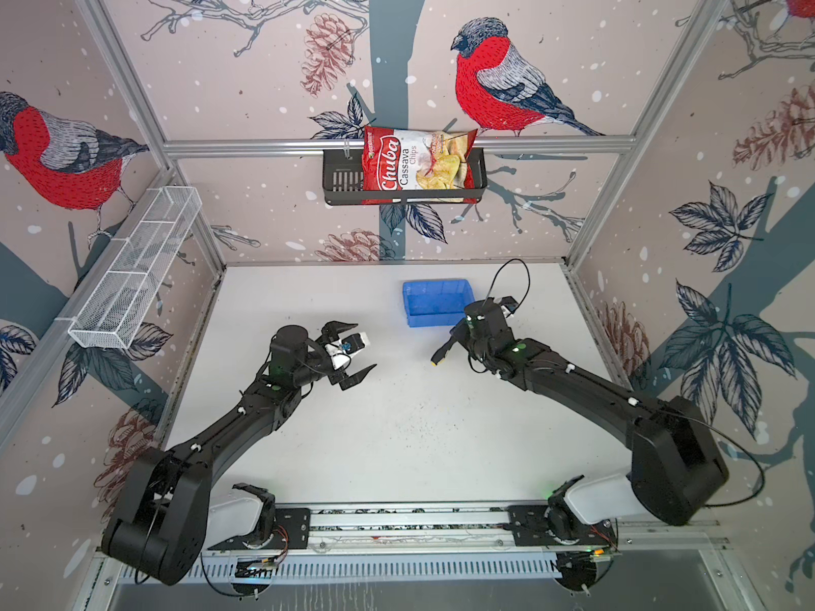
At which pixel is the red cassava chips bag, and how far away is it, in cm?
(395, 159), 89.1 cm
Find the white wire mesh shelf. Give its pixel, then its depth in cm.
(118, 306), 72.6 cm
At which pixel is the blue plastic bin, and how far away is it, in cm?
(428, 304), 111.0 cm
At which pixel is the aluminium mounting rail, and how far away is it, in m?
(337, 529), 0.759 m
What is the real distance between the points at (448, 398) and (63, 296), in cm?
83.1
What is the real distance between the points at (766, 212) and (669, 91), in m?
0.373
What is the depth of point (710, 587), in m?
0.697
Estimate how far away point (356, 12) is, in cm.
76.2
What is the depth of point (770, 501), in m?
0.654
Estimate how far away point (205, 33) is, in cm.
78.1
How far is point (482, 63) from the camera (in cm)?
83.6
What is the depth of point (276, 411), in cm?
60.6
